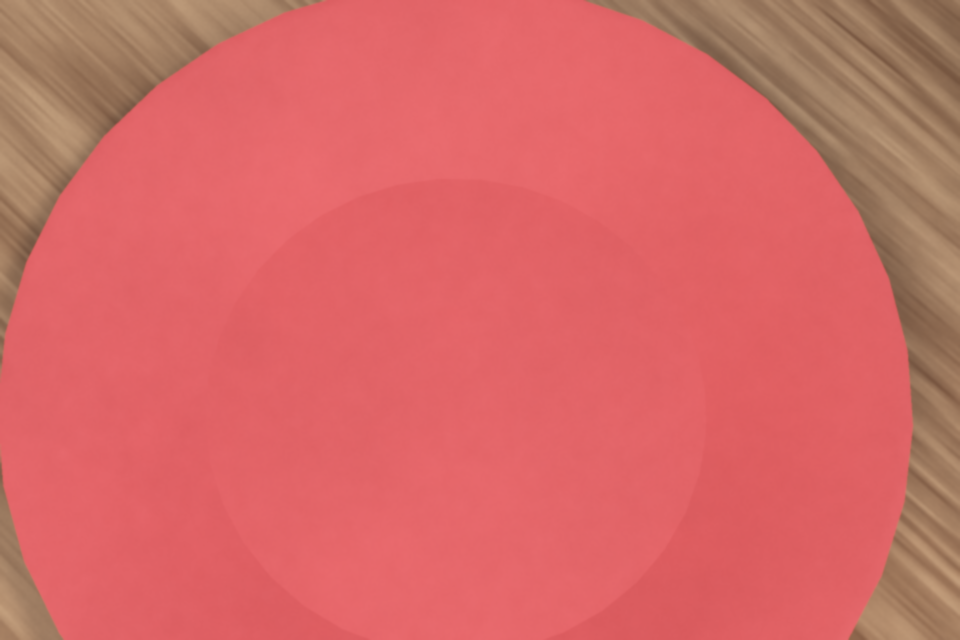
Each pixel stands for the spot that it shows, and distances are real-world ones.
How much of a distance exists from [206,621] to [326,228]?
0.102m

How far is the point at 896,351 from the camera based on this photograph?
443 mm

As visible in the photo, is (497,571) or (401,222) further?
(401,222)

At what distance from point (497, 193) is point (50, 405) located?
0.120 m

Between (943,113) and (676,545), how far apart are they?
136mm

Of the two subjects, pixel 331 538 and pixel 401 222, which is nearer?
pixel 331 538

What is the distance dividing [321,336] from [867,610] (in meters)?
0.143

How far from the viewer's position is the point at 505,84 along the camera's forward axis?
47.5 centimetres

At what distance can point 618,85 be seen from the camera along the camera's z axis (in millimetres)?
472

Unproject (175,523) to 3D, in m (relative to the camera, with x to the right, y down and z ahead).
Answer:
(-0.069, 0.046, 0.439)

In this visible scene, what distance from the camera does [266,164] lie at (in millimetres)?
469

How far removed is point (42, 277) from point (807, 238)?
18.0 cm

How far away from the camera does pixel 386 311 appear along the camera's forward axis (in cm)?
46.3

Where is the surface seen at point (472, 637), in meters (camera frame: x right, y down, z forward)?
(-0.002, 0.072, 0.436)

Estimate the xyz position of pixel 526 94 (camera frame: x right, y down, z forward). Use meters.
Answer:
(0.011, -0.056, 0.475)

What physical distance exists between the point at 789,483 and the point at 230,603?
0.130 m

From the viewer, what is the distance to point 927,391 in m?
0.464

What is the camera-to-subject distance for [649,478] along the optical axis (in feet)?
1.476

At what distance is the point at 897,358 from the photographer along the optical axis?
442 mm

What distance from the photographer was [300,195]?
0.471 m
